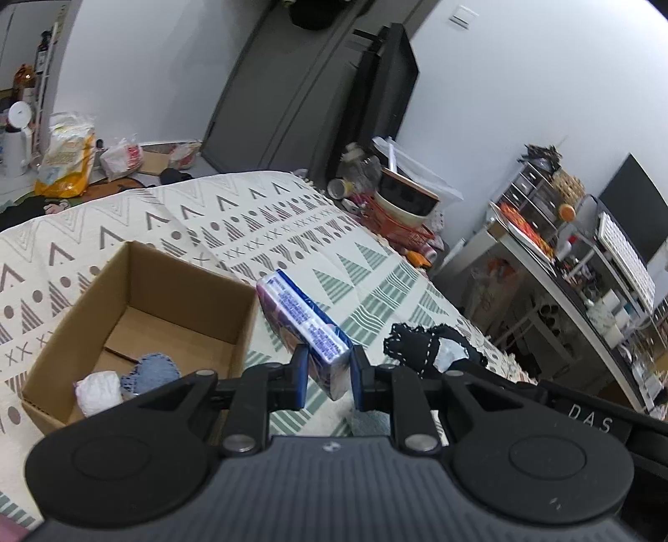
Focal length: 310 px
<question>Where along the depth axis is point column 372, row 355, counting from the camera? No need to be exact. Spell it out.</question>
<answer>Four hundred forty-two millimetres.</answer>
<question>From this vantage point, how far off is point column 561, row 292? No need to be exact. Spell it out.</question>
<answer>Five hundred eighty-seven millimetres.</answer>
<question>the depth at point column 63, row 285? No need to be exact. Spell it out.</question>
<answer>Two hundred seventy-six millimetres.</answer>
